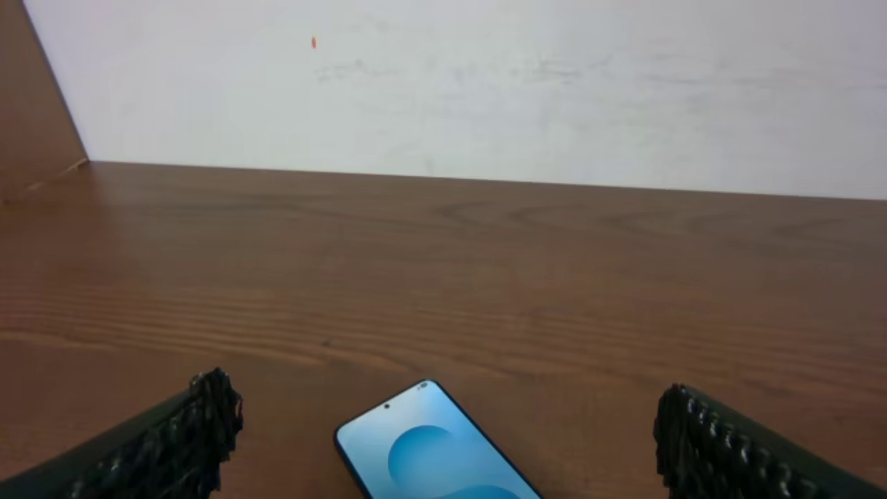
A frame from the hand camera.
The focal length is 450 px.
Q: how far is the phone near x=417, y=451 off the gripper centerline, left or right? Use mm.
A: Left: 16 mm.
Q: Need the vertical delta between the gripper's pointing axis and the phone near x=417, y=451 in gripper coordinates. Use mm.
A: Down: 143 mm.
